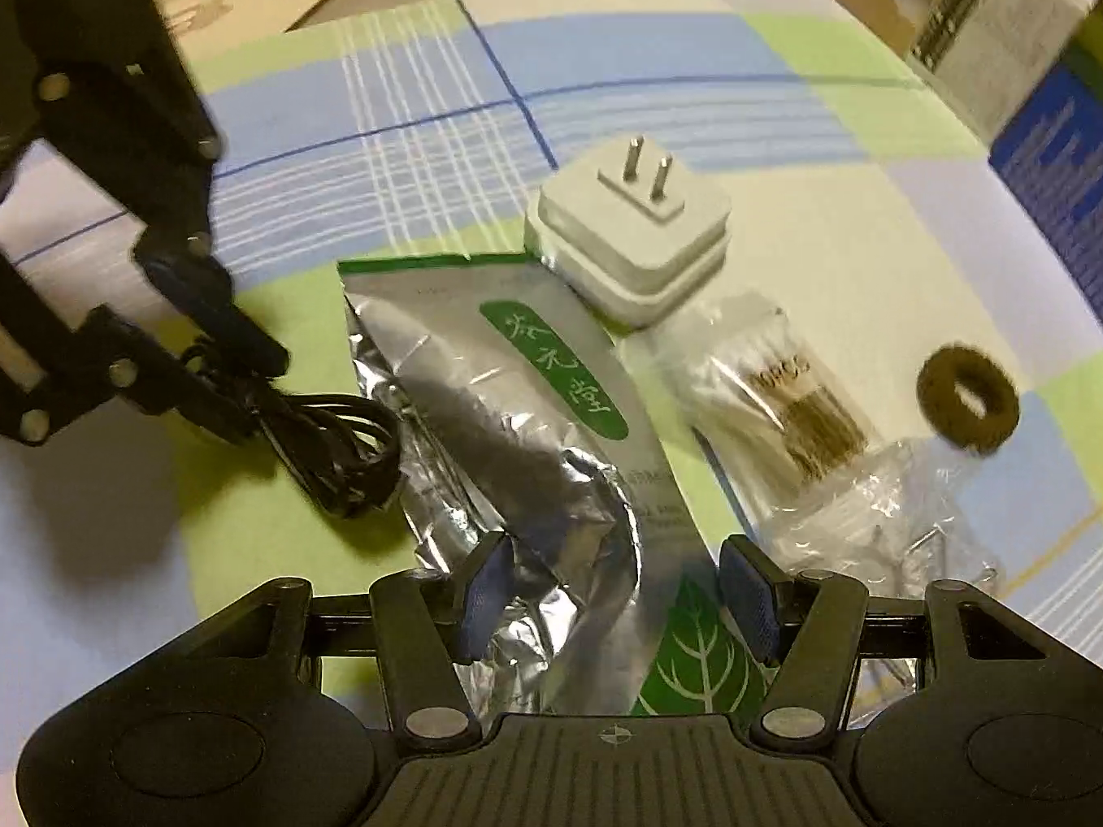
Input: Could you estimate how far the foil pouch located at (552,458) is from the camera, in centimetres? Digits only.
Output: 13.6
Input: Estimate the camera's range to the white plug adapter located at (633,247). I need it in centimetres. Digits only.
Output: 19.1
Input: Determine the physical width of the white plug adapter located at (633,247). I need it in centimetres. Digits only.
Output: 6.5
